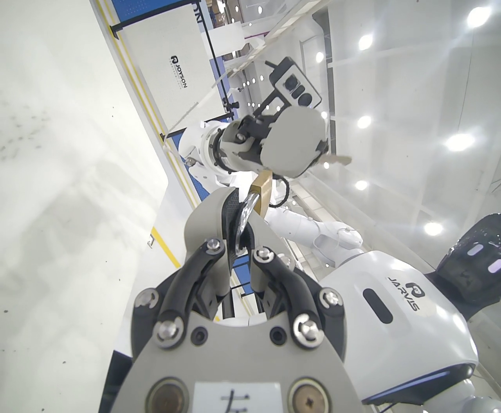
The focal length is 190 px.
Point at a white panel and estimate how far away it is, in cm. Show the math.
Pixel: (172, 78)
Endpoints: (145, 80), (208, 58)
Apparent span = sqrt((208 - 145)**2 + (80 - 58)**2) = 67 px
Physical span ~ 94.4 cm
Distance = focal length * physical span / apparent span = 190 * 94.4 / 67 = 267.7 cm
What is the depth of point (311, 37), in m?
7.706
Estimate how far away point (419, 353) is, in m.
0.304
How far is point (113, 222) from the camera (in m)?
0.336
